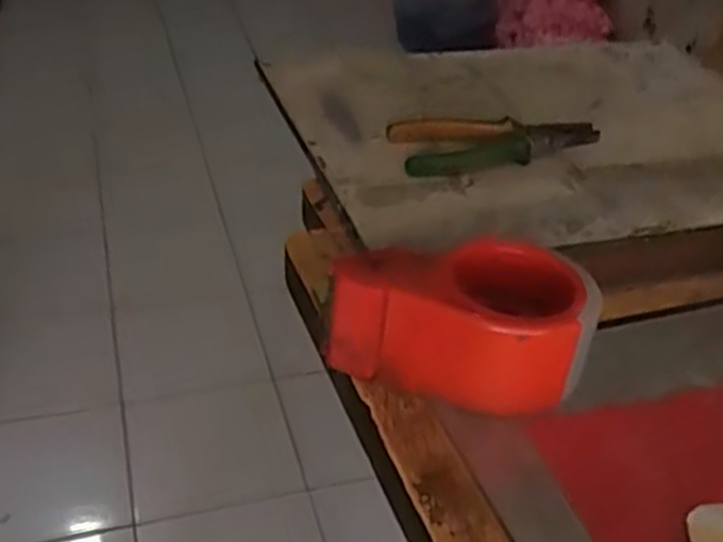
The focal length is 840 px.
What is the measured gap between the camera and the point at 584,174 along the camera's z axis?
675 millimetres

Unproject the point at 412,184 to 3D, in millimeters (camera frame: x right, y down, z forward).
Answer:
(39, -66, 644)

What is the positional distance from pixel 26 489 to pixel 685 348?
128.8 cm

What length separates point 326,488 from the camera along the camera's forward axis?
1494 mm

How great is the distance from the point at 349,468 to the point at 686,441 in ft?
3.708

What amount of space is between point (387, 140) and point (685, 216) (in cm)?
24.3

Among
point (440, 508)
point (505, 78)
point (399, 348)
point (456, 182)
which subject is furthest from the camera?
point (505, 78)

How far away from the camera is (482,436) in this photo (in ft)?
1.427

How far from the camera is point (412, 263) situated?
454 millimetres

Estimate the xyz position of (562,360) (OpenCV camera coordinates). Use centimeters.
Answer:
(10.3, 4.6, 42.9)

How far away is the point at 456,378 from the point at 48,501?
1.229m

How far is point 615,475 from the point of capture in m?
0.407

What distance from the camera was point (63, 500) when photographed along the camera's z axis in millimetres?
1469

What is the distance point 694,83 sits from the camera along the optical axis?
85.1cm

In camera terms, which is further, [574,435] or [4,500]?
[4,500]

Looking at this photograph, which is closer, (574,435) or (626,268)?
(574,435)

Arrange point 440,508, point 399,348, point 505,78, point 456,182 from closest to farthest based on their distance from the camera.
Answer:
point 440,508, point 399,348, point 456,182, point 505,78

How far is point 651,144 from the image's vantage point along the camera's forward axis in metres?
0.735

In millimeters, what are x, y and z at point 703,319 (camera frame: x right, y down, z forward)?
(220, 31, 534)

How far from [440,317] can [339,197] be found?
22.2 cm

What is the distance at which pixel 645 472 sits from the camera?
410 mm

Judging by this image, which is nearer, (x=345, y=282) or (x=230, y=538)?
(x=345, y=282)

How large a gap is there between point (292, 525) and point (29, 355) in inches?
33.57
